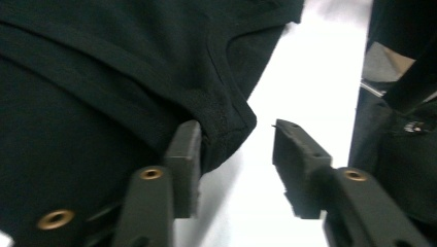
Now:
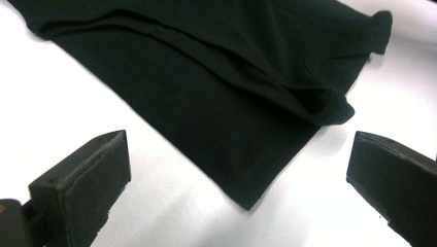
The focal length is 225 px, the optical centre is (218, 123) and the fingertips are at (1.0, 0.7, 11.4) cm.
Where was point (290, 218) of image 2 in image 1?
out of view
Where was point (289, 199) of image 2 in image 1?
out of view
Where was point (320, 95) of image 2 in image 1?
[202, 115]
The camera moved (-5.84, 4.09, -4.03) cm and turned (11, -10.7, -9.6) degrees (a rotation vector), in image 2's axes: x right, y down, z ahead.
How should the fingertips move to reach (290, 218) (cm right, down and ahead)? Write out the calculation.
In image 1: out of view, so can't triangulate
Estimated depth ≈ 13.5 cm
Right of the camera = (x - centre x) × depth / focal length = (290 - 218) × 13.5 / 225 = 4.3 cm
Down from the camera = (y - centre y) × depth / focal length = (218 - 123) × 13.5 / 225 = 5.7 cm
Offset = (right, down, depth) - fingertips = (4.3, 5.7, 13.5) - (1.0, 0.7, 11.4) = (3.3, 5.0, 2.1) cm
Between the fingers? no
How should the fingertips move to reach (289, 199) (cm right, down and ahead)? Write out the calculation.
In image 1: out of view, so can't triangulate
Estimated depth ≈ 14.3 cm
Right of the camera = (x - centre x) × depth / focal length = (289 - 218) × 14.3 / 225 = 4.5 cm
Down from the camera = (y - centre y) × depth / focal length = (199 - 123) × 14.3 / 225 = 4.8 cm
Offset = (right, down, depth) - fingertips = (4.5, 4.8, 14.3) - (1.0, 0.7, 11.4) = (3.5, 4.1, 2.9) cm
Between the fingers? no
